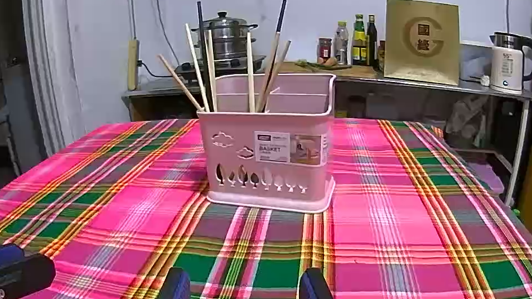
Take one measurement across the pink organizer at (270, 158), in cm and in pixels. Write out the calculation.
Actual span ≈ 14.2 cm
Edge pixels: (203, 143), (330, 143)
Span in the image = 330 - 203 = 127 px
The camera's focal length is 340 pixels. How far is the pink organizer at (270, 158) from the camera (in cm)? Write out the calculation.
Distance from the camera = focal length * actual span / span in the image = 340 * 14.2 / 127 = 38.0 cm
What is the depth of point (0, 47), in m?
2.22
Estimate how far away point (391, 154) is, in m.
0.51
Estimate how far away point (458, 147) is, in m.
1.40
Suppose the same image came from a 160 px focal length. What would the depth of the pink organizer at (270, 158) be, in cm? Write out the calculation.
Distance from the camera = focal length * actual span / span in the image = 160 * 14.2 / 127 = 17.9 cm
